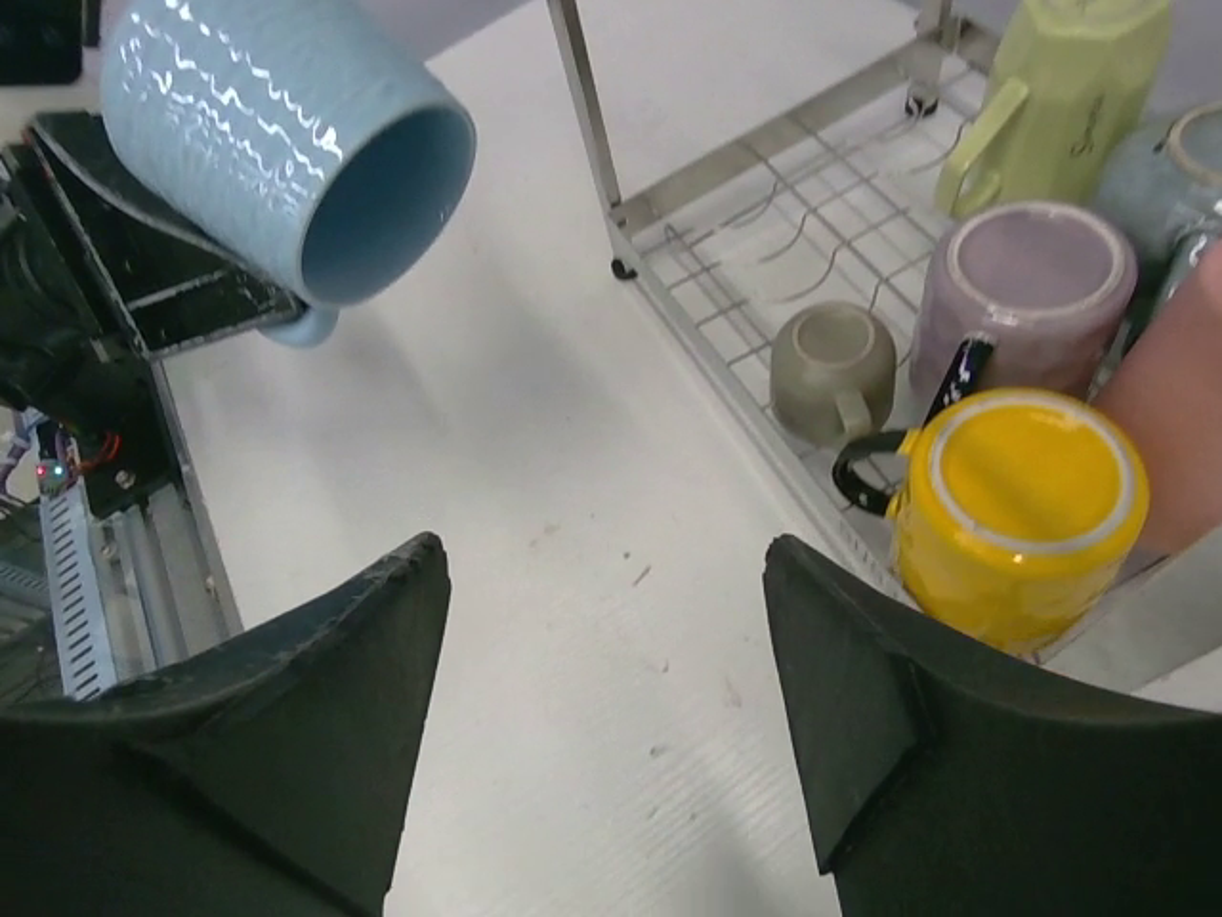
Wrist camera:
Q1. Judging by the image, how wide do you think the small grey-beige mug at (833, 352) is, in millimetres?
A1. 61

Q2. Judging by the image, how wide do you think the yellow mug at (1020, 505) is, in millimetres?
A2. 102

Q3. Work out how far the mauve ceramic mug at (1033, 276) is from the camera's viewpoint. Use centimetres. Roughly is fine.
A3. 32

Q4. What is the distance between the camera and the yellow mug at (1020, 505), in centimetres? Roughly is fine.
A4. 27

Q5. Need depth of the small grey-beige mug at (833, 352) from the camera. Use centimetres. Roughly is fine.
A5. 36

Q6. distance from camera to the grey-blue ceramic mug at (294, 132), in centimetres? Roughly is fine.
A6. 23

